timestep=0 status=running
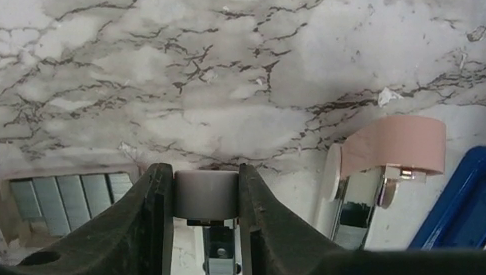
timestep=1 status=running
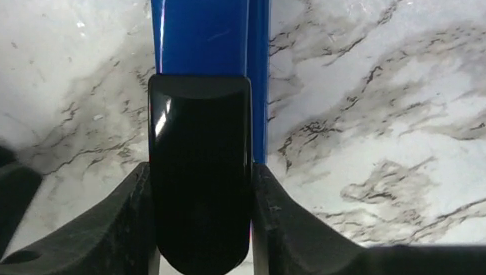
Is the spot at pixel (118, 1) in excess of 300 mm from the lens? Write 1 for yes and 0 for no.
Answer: 0
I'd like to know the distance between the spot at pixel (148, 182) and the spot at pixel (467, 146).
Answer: That's roughly 116 mm.
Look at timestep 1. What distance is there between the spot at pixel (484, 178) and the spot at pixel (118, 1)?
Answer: About 148 mm, straight-line.
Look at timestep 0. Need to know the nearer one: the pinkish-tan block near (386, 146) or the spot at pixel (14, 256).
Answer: The pinkish-tan block near (386, 146), I think.
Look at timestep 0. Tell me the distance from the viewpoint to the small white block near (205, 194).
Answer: It's roughly 140 mm from the lens.
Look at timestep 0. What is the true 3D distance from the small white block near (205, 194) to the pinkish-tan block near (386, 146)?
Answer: It's about 58 mm.
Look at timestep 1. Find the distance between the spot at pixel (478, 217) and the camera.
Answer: The camera is 177 mm from the spot at pixel (478, 217).
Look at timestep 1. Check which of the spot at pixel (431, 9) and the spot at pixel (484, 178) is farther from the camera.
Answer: The farther one is the spot at pixel (484, 178).
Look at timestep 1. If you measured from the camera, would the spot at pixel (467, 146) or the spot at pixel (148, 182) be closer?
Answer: Looks like the spot at pixel (148, 182).
